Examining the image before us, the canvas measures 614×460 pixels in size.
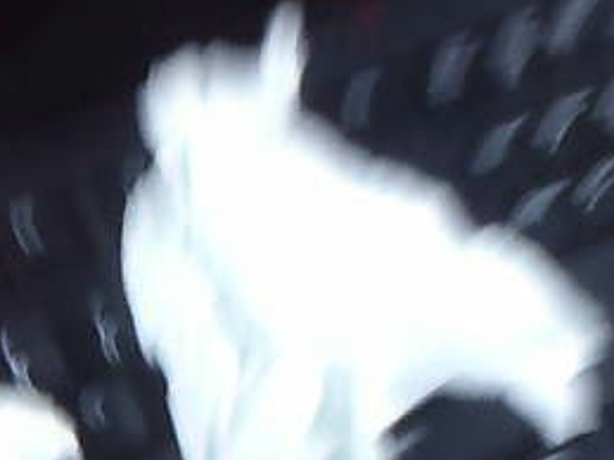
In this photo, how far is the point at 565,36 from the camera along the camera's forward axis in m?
0.267

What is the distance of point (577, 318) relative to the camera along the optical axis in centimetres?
23.6

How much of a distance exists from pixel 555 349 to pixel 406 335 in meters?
0.031

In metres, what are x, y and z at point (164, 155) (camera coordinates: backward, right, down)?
(-0.226, -0.028, -0.015)

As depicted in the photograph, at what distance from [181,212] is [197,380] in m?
0.037

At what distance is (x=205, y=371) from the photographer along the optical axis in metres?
0.203

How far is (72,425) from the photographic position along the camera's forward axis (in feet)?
0.740

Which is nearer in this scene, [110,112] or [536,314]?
[536,314]

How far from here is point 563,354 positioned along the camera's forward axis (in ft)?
0.701

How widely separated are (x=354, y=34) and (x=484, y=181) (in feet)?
0.160

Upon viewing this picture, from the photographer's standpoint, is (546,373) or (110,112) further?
(110,112)

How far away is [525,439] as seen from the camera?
225 millimetres

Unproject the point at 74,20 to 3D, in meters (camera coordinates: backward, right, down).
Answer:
(-0.267, -0.053, -0.049)

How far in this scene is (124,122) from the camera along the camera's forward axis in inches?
9.98

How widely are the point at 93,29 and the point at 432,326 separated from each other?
11.3 cm

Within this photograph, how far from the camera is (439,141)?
254 mm

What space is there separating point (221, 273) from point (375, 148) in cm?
5.8

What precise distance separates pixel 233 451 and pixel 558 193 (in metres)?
0.103

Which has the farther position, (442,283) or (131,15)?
(131,15)

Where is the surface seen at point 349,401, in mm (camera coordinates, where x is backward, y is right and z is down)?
(-208, 8, 33)

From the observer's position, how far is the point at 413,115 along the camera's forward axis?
0.256 metres
